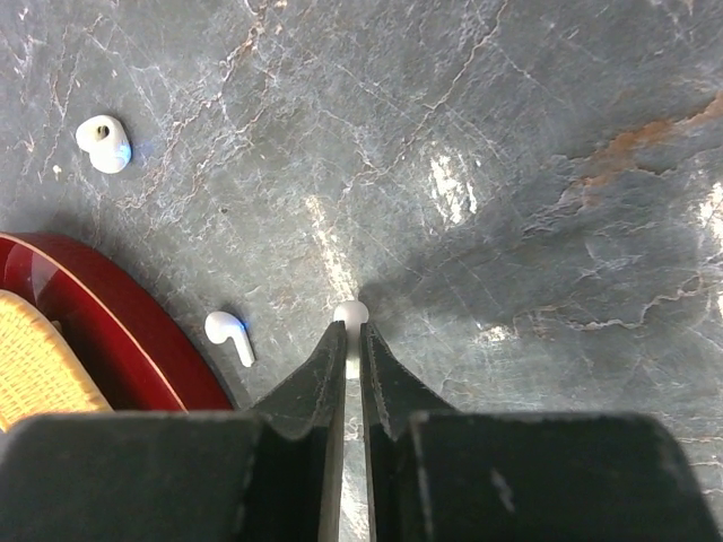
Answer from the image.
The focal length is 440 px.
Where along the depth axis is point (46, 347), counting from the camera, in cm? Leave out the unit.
27.5

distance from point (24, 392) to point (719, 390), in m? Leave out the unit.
0.381

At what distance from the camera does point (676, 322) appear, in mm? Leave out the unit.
116

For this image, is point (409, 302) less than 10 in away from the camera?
Yep.

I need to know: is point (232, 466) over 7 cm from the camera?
Nope.

